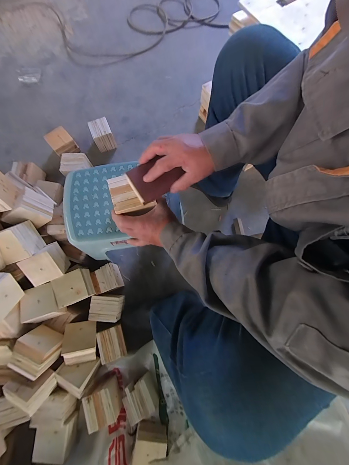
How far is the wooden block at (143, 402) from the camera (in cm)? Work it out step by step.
Edges: (147, 371), (147, 418)
Actual span ~ 15.1 cm
Apparent span = 418 - 371 = 47 px
Focal length ~ 190 px
Depth = focal length * actual span / apparent span = 190 * 15.1 / 47 = 61.0 cm
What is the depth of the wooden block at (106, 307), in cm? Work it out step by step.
Edges: (89, 308), (122, 308)
Actual span ~ 11.8 cm
Apparent span = 122 - 89 = 33 px
Depth = focal length * actual span / apparent span = 190 * 11.8 / 33 = 67.9 cm
